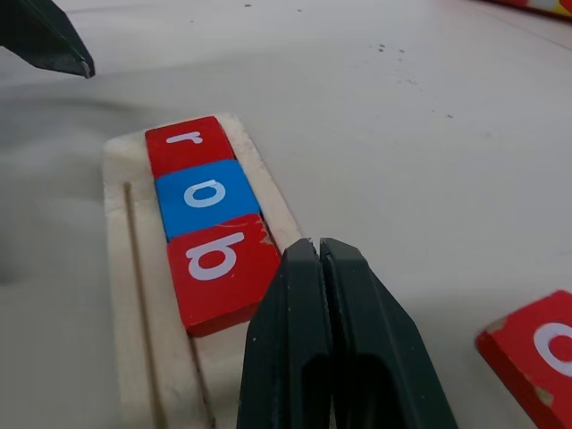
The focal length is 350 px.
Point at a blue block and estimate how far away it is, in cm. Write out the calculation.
Pixel: (211, 194)
Opposite edges: (160, 209), (248, 182)
Size in the image = √((248 - 160)² + (209 - 182)²) = 92 px
Physical size ≈ 3.2 cm
Distance from the camera = focal length · physical size / size in the image = 350 · 3.2 / 92 = 12.2 cm
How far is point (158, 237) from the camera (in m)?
0.119
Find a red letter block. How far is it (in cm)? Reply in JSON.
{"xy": [225, 263], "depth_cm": 10.3}
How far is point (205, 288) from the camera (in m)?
0.098
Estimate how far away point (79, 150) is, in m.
0.157
